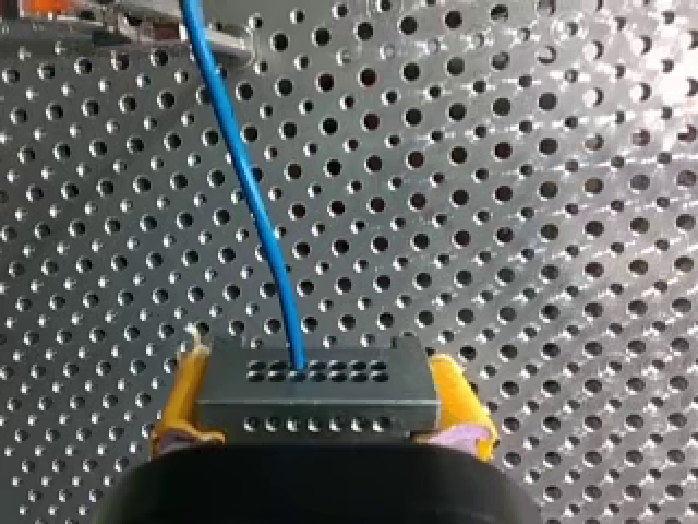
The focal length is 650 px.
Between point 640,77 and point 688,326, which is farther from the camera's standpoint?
point 688,326

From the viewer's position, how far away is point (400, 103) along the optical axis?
1.030ft

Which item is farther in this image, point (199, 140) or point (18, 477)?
point (18, 477)

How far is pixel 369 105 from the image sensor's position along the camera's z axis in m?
0.32

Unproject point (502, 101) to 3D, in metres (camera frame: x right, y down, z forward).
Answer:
(0.071, -0.074, 0.313)

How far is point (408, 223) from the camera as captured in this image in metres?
0.33

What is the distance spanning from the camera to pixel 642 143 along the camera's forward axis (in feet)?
1.02

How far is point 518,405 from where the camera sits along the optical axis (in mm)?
344

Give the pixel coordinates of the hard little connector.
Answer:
(317, 380)

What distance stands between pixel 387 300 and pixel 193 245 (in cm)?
10.5

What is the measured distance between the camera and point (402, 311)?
33.8 cm

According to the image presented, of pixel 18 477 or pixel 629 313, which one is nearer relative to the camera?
pixel 629 313

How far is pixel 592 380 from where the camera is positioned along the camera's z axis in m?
0.34

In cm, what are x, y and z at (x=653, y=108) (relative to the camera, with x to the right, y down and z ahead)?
(13.5, -6.8, 30.6)

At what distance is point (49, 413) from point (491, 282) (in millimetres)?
261

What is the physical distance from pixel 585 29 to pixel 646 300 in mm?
129

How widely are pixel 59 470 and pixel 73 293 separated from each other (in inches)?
4.47

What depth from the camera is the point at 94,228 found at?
0.34m
